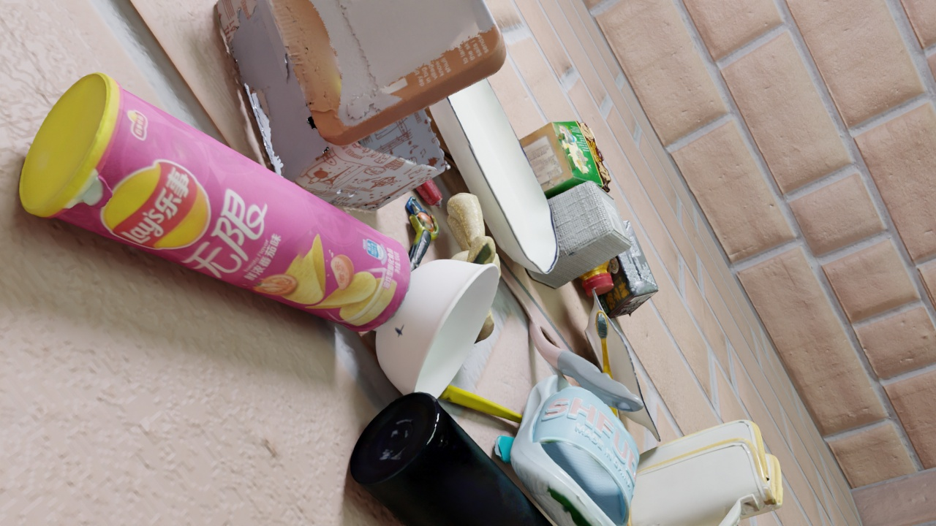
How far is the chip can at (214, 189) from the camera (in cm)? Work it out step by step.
Edge pixels: (36, 133), (411, 268)
Actual span parallel to the image plane ~ 22.6 cm
Apparent span = sqrt((411 - 36)**2 + (268 - 133)**2) = 399 px
Focal length ~ 670 px
Distance = focal length * actual span / apparent span = 670 * 22.6 / 399 = 37.9 cm
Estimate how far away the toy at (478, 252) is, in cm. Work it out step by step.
Edge pixels: (463, 192), (488, 338)
Actual span parallel to the image plane ~ 13.3 cm
Apparent span = sqrt((488 - 463)**2 + (338 - 192)**2) = 148 px
Distance = focal length * actual span / apparent span = 670 * 13.3 / 148 = 60.2 cm
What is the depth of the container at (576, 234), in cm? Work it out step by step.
Edge pixels: (527, 272), (623, 221)
Actual span parallel to the image plane ~ 13.5 cm
Apparent span = sqrt((623 - 527)**2 + (272 - 221)**2) = 109 px
Distance = focal length * actual span / apparent span = 670 * 13.5 / 109 = 83.0 cm
